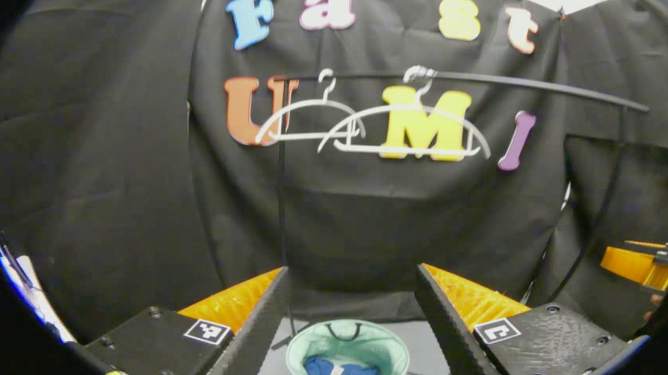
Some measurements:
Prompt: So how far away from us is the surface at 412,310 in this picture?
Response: 1244 mm

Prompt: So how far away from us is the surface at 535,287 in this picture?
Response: 875 mm

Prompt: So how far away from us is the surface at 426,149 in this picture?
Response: 853 mm

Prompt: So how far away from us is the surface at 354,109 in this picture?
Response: 828 mm

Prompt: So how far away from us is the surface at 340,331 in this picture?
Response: 705 mm

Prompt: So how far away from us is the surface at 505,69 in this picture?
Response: 679 mm

